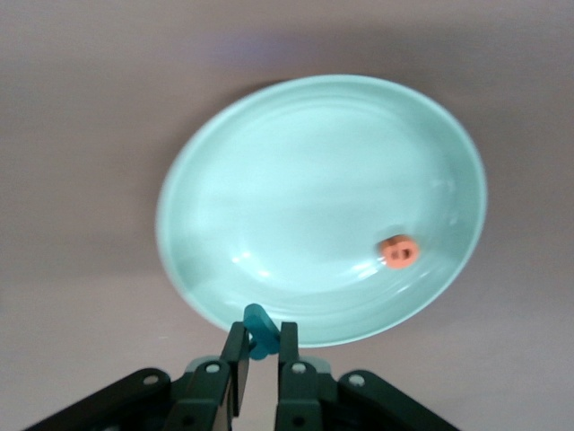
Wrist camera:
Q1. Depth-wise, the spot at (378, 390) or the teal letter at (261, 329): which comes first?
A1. spot at (378, 390)

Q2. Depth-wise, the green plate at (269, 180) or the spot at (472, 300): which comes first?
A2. green plate at (269, 180)

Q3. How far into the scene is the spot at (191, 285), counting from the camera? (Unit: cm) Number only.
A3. 23

